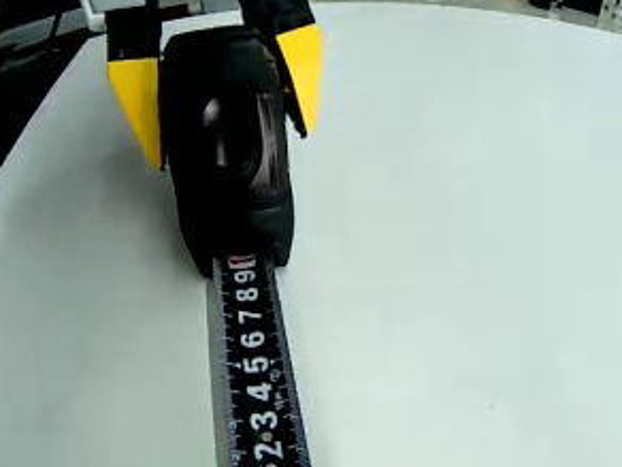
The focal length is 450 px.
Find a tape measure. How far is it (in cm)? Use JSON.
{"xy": [263, 425], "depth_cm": 12.4}
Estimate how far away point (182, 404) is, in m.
0.150
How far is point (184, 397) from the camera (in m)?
0.151
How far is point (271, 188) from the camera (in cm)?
16.2
